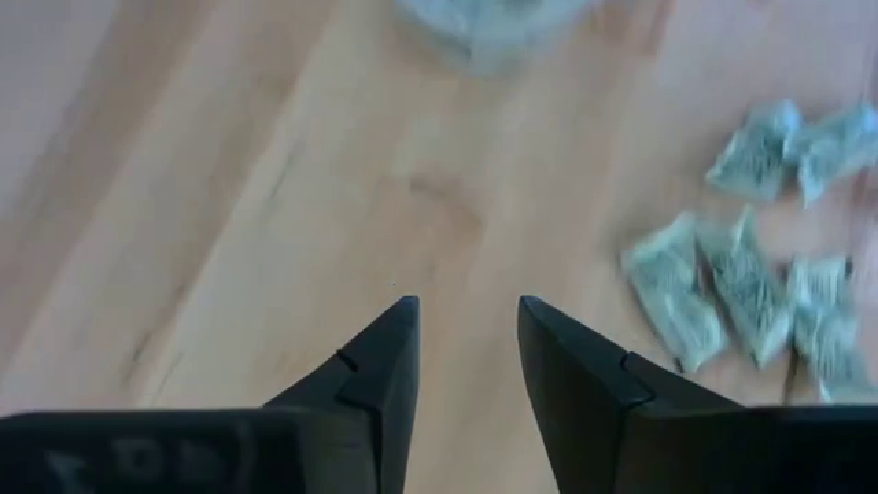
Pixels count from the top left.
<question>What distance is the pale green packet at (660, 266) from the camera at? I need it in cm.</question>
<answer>~17 centimetres</answer>
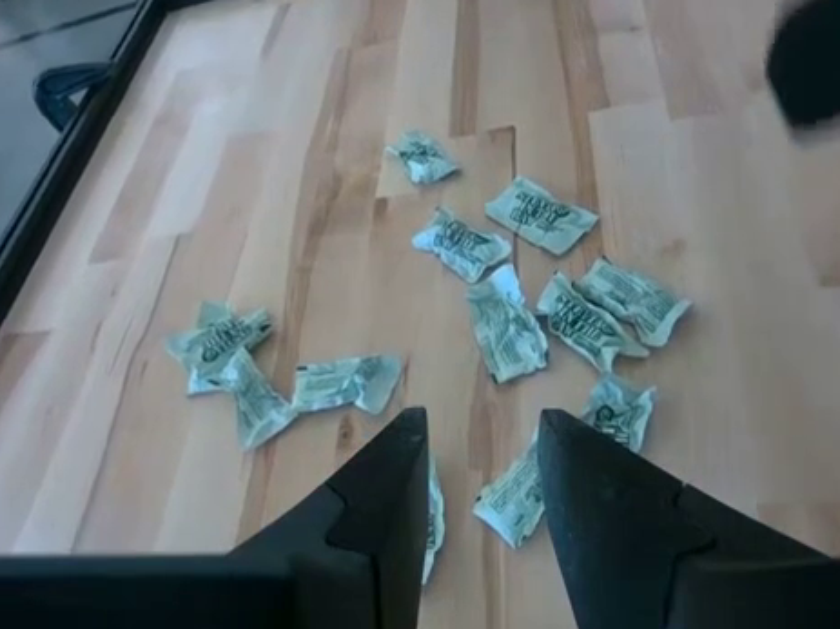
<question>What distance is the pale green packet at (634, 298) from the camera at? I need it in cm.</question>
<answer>~27 centimetres</answer>
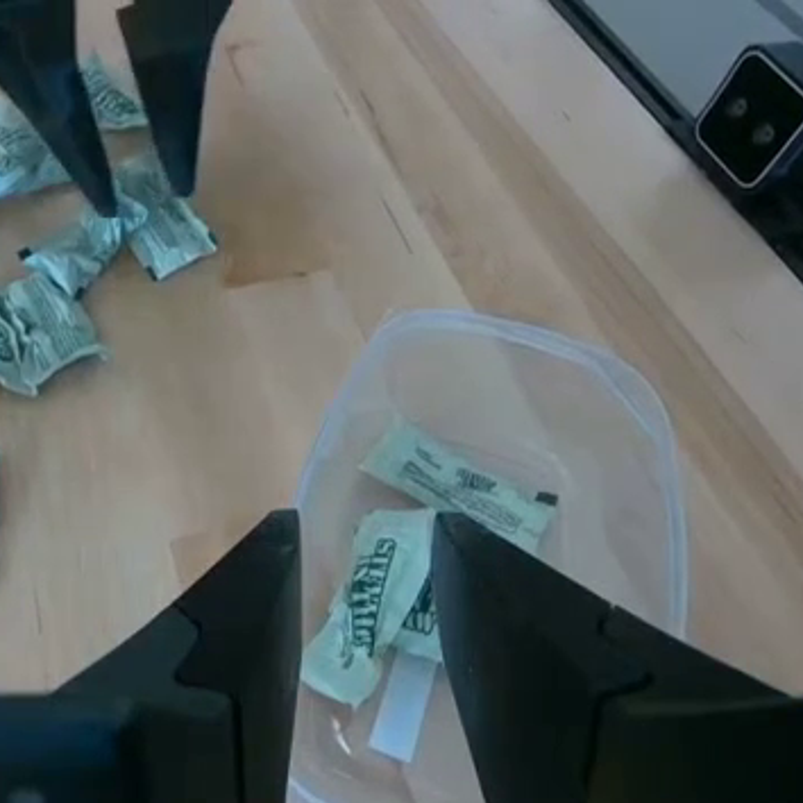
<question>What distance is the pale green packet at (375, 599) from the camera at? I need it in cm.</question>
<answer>~20 centimetres</answer>
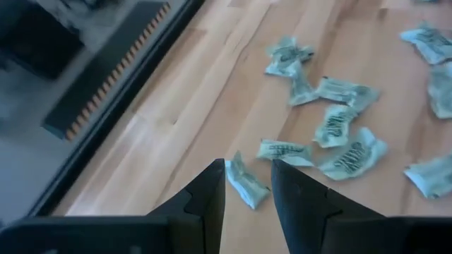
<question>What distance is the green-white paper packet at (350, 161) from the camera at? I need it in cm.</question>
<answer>~20 centimetres</answer>
